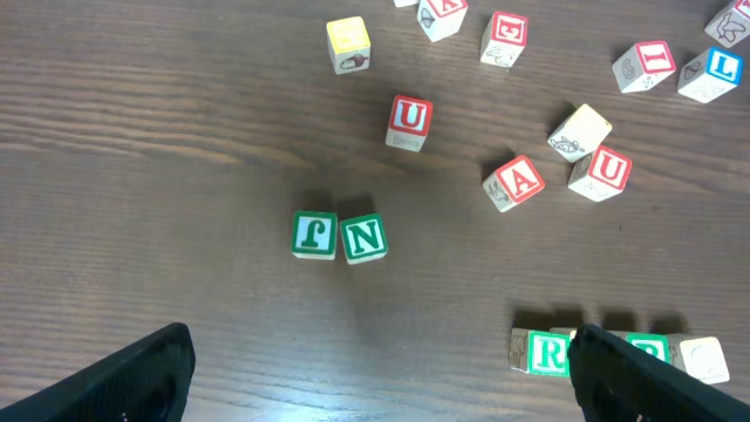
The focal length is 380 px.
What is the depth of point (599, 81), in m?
0.347
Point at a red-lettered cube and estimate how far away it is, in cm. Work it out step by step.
Position in the image: (513, 182)
Opposite edges: (491, 197), (534, 169)
Size in pixels = √((534 − 491)² + (197 − 169)²) = 51 px
Physical size ≈ 3.8 cm
Depth = focal length × physical size / size in pixels = 380 × 3.8 / 51 = 28.3 cm
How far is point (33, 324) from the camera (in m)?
0.268
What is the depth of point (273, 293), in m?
0.284
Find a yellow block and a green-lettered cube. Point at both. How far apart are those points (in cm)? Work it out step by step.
Yellow block: pixel (347, 31), depth ≈ 30.4 cm
Green-lettered cube: pixel (316, 224), depth ≈ 26.8 cm
Difference in the image plane ≈ 15.5 cm
Depth difference = 30.4 − 26.8 = 3.6 cm
Straight-line distance = √(difference in the image plane² + depth difference²) = √(15.5² + 3.6²) = 15.9 cm
